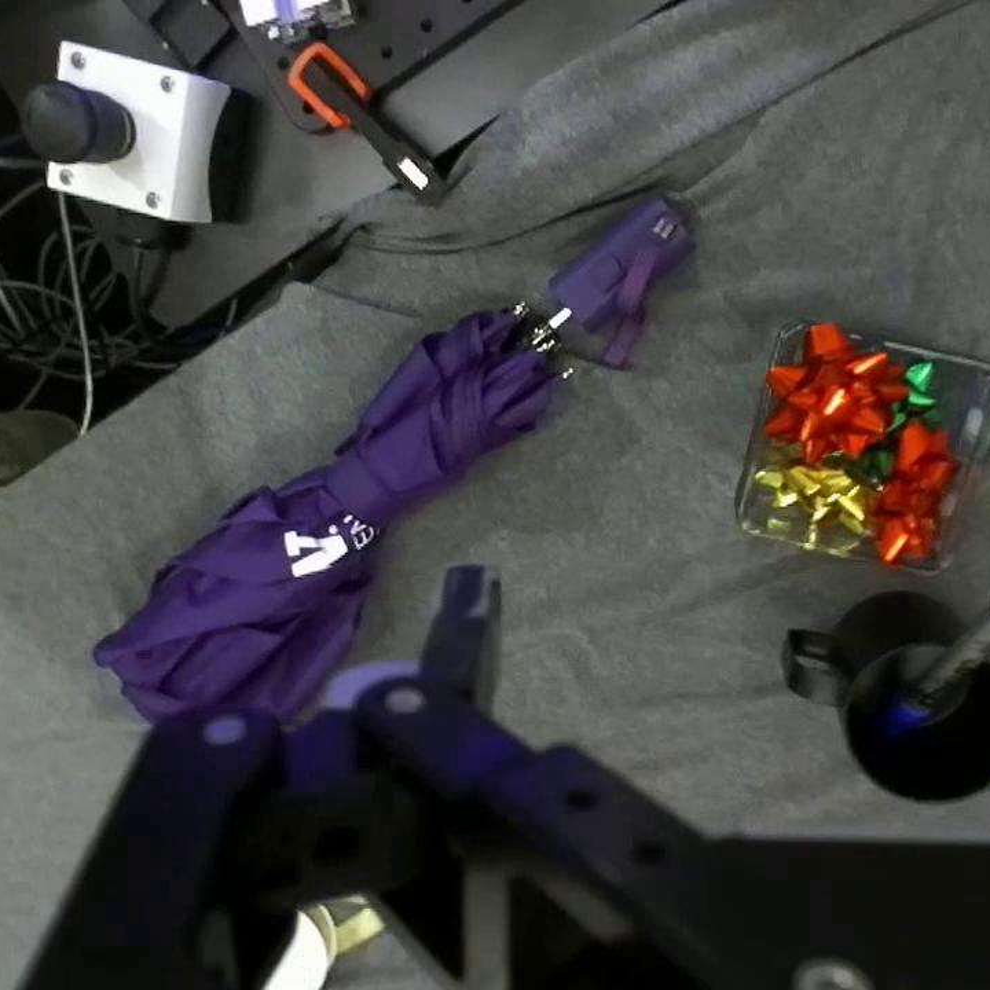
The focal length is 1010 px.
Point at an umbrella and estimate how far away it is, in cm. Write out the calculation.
Location: (238, 634)
Edges: (144, 715), (546, 362)
Apparent size = √((546 − 144)² + (715 − 362)²) = 535 px
True size ≈ 30.9 cm
Depth = focal length × true size ÷ apparent size = 1010 × 30.9 ÷ 535 = 58.3 cm
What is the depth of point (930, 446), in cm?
44.8
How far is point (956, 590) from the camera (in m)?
0.57
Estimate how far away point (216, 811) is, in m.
0.09
